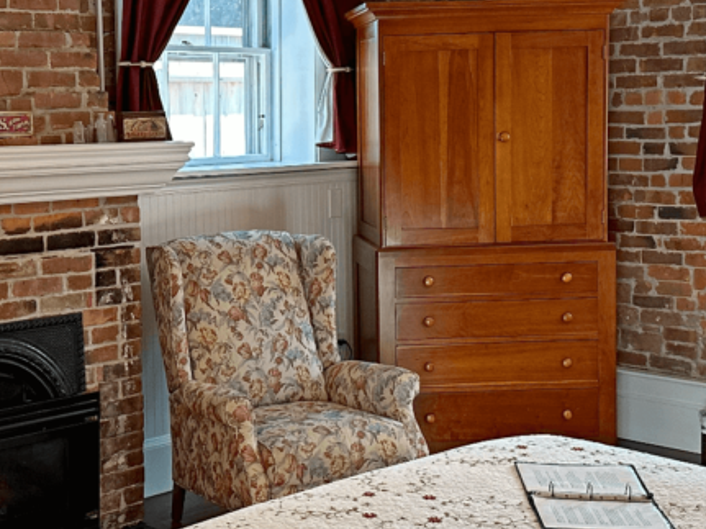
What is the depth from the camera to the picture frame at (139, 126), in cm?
450.0
